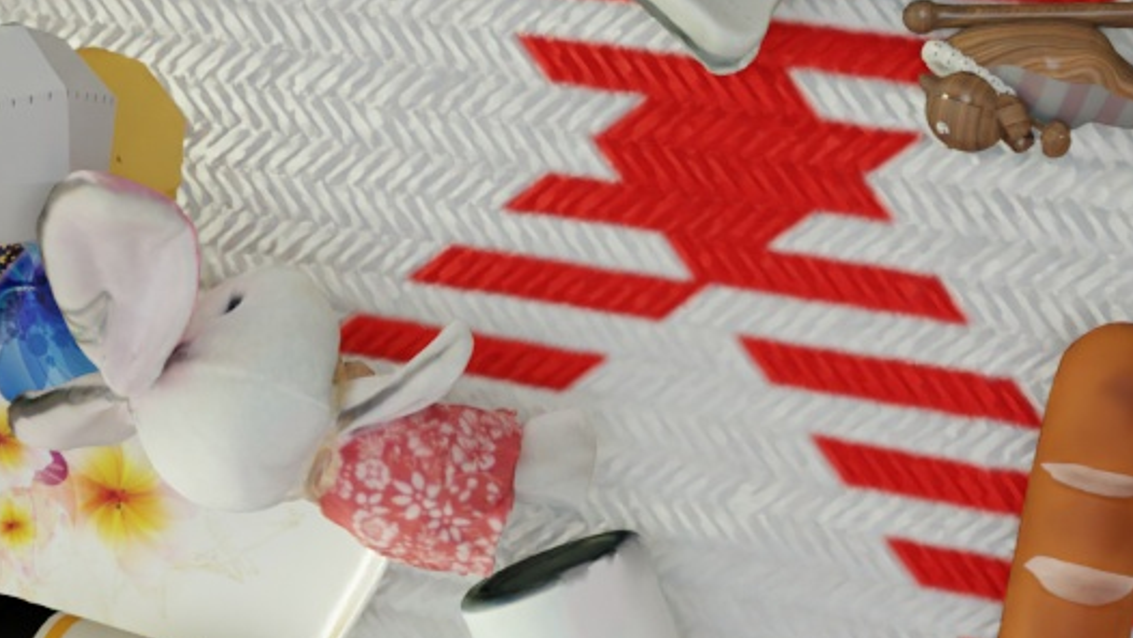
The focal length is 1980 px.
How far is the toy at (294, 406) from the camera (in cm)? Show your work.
Endpoints: (46, 281), (589, 480)
Actual size ≈ 18.6 cm
Size in pixels = √((589 - 46)² + (480 - 281)²) = 578 px
Depth = focal length · actual size / size in pixels = 1980 · 18.6 / 578 = 63.7 cm
